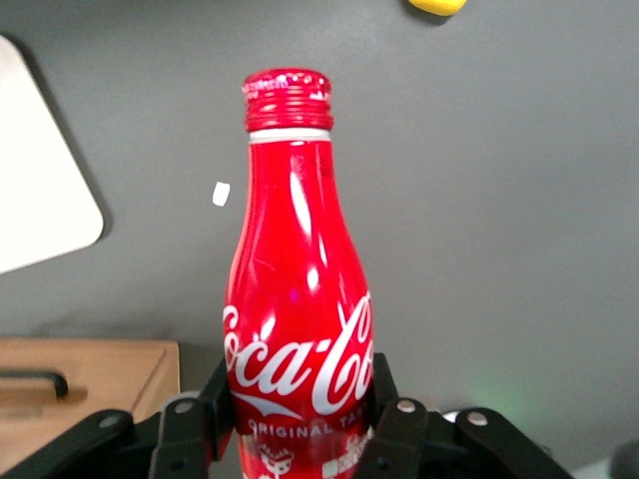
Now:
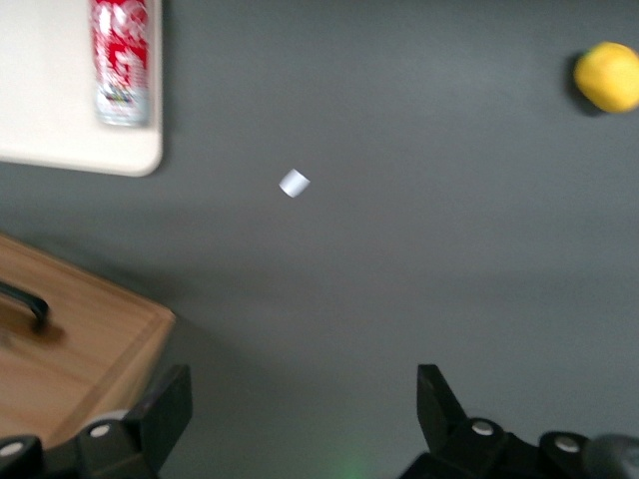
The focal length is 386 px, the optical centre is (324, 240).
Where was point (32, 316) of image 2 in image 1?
[56, 388]
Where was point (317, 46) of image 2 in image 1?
[185, 74]
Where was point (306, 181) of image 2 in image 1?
[227, 186]
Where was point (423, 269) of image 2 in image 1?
[364, 215]
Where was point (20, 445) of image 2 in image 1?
on the gripper
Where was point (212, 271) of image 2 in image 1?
[192, 295]
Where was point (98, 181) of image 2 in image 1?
[67, 262]
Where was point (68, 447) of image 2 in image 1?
on the gripper
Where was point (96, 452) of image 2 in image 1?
on the gripper
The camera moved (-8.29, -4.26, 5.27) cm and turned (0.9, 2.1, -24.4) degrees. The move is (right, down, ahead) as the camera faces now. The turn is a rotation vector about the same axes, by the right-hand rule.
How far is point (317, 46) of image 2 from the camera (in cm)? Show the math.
Match in image 1: (185, 74)
Lens distortion: small
With the camera's turn undone = (185, 74) rotated by (-0.9, -2.1, 24.4) degrees = (251, 34)
Parallax in x = 251 − 317 = -66 px
Pixels from centre = 251 − 324 = -73 px
Depth = (focal length × move right − pixels from centre × move ahead) / parallax = (386 × (-8.29) − (-73) × 5.27) / (-66) = (-3199.94 − (-384.71)) / (-66) = -2815.23 / (-66) = 42.7 cm
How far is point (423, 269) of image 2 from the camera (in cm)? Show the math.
Match in image 1: (364, 215)
Lens distortion: small
With the camera's turn undone = (364, 215) rotated by (-0.9, -2.1, 24.4) degrees = (356, 237)
Parallax in x = 356 − 423 = -67 px
Pixels from centre = 356 − 324 = 32 px
Depth = (focal length × move right − pixels from centre × move ahead) / parallax = (386 × (-8.29) − 32 × 5.27) / (-67) = (-3199.94 − 168.64) / (-67) = -3368.58 / (-67) = 50.3 cm
